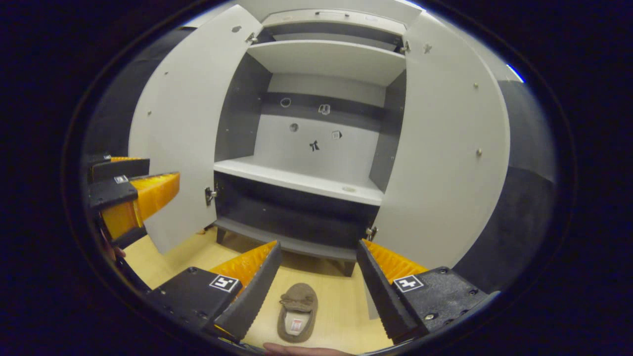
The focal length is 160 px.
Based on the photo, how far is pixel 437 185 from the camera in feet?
0.565

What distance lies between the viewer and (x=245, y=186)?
0.605m

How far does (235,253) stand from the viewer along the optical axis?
43.0 centimetres

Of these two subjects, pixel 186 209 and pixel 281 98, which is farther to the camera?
pixel 281 98

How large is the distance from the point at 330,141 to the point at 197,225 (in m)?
0.565

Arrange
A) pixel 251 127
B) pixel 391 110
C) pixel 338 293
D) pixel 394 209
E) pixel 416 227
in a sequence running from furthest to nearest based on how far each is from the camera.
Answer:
pixel 251 127 > pixel 391 110 > pixel 338 293 > pixel 394 209 > pixel 416 227

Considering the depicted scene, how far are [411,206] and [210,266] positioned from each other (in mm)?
553

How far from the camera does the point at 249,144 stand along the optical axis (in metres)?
0.583

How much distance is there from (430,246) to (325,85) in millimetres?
678

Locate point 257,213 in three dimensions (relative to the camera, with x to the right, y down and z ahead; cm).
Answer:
(-21.4, 12.6, 52.1)

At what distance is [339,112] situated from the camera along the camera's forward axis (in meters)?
0.561

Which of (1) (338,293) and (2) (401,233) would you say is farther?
(1) (338,293)

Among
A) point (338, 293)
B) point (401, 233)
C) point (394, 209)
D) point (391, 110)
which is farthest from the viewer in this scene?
point (391, 110)

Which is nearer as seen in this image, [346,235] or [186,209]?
[186,209]

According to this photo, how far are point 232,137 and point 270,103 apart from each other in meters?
0.259

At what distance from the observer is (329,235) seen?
18.61 inches

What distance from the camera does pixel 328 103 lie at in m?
0.556

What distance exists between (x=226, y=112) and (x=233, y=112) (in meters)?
0.042

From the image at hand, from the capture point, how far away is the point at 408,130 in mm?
279

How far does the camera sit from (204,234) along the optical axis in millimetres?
459

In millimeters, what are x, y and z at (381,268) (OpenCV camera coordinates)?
(44, 68, 88)

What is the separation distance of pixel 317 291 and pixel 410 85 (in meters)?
0.660

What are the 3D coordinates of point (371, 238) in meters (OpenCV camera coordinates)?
(0.125, 0.150, 0.335)
